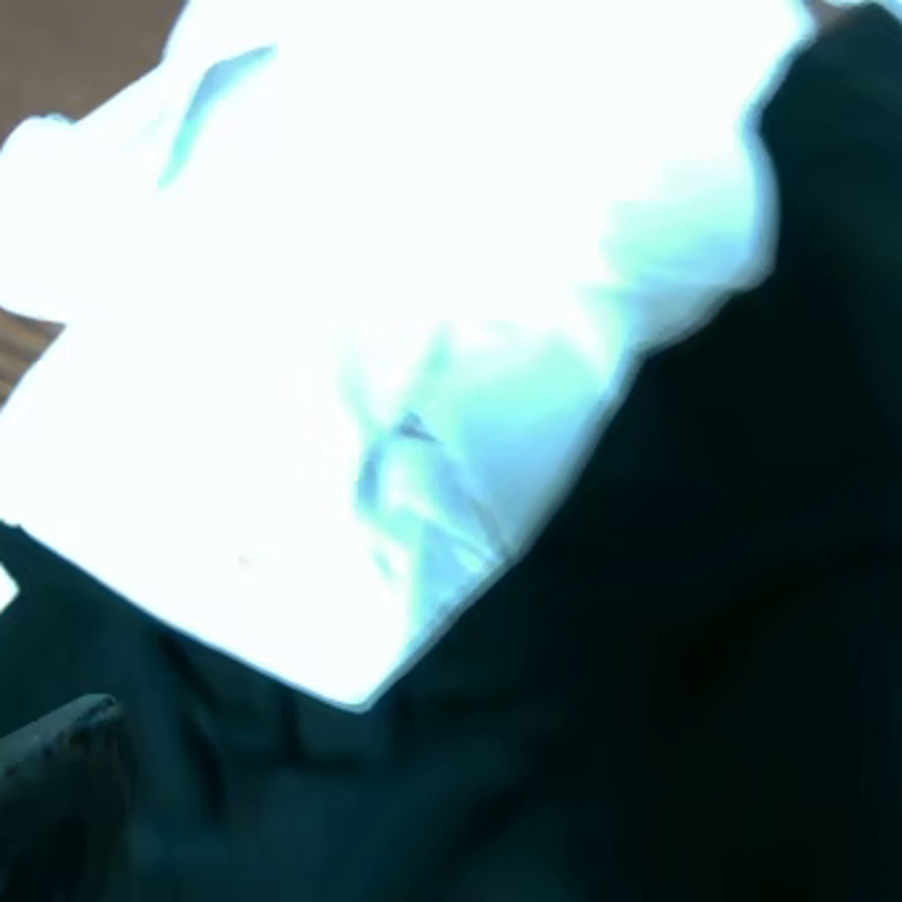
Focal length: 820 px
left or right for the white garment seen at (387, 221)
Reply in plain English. To center on the white garment seen at (387, 221), the arm must translate left.
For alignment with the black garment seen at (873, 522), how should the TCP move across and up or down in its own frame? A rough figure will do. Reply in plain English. The sideways and vertical offset from the gripper's axis to the black garment seen at (873, 522) is 0.11 meters right and 0.06 meters down.
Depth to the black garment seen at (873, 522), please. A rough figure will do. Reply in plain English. Relative to the camera, the black garment seen at (873, 522) sits at a depth of 0.25 meters.
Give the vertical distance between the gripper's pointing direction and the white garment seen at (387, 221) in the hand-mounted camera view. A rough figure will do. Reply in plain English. The up/down move of the end effector in its own frame that lines it up with the white garment seen at (387, 221) is 0.02 meters up.
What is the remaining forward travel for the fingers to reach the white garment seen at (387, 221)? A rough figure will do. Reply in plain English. The approach depth from the fingertips to the white garment seen at (387, 221) is about 0.21 meters.
